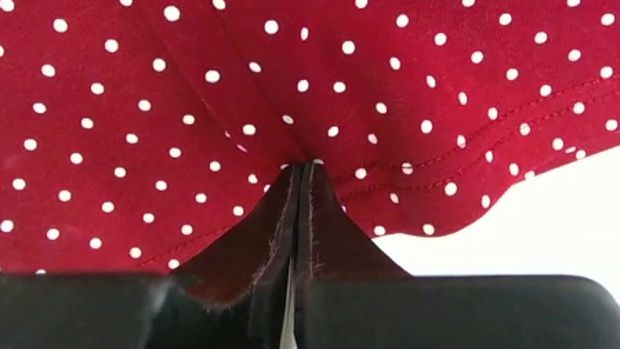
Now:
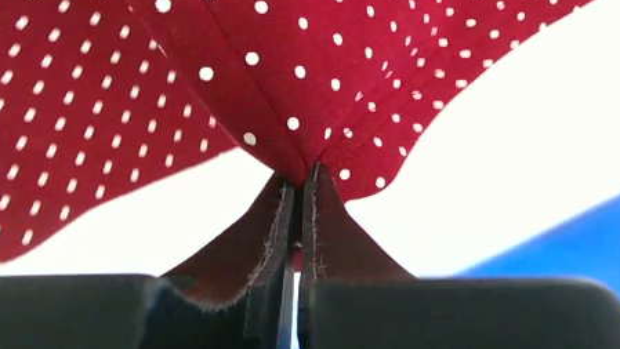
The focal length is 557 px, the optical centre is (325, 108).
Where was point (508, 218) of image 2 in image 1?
out of view
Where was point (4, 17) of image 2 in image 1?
[19, 58]
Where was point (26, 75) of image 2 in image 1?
[56, 140]
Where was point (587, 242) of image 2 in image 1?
out of view
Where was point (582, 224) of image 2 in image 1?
out of view
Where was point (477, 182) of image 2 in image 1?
out of view
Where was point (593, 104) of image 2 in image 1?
out of view
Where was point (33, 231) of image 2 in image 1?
hidden
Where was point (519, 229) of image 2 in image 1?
out of view
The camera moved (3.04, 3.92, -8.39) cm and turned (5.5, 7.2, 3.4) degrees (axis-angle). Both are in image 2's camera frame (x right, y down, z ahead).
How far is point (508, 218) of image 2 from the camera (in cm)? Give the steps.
Same point in image 1: out of view, so can't triangulate
Estimated depth: about 31.6 cm
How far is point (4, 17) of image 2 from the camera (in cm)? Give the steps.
Same point in image 1: (19, 58)
Lens distortion: small
Without the rotation = (19, 58) rotated by (-5.5, -7.2, -3.4) degrees = (-80, 132)
Parallax in y = 132 - 17 = 115 px
Pixels from centre = 132 - 108 = 24 px
Depth = (focal length * move down - pixels from centre * move ahead) / parallax = (557 * 3.92 - 24 * (-8.39)) / 115 = (2183.44 - (-201.36)) / 115 = 2384.8 / 115 = 20.7 cm
